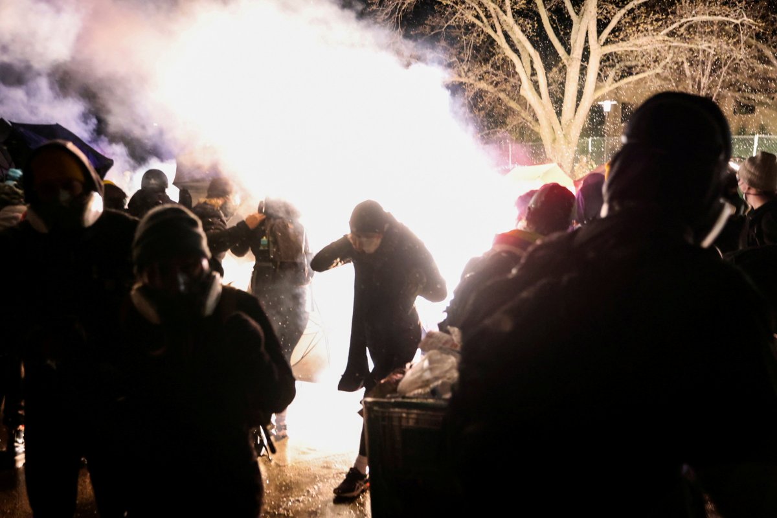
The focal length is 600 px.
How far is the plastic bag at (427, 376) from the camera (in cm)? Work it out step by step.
Edges: (401, 379), (457, 379)
Real span ≈ 28.3 cm
Span in pixels = 457 - 401 = 56 px
Distance = focal length × real span / span in pixels = 600 × 28.3 / 56 = 303.2 cm
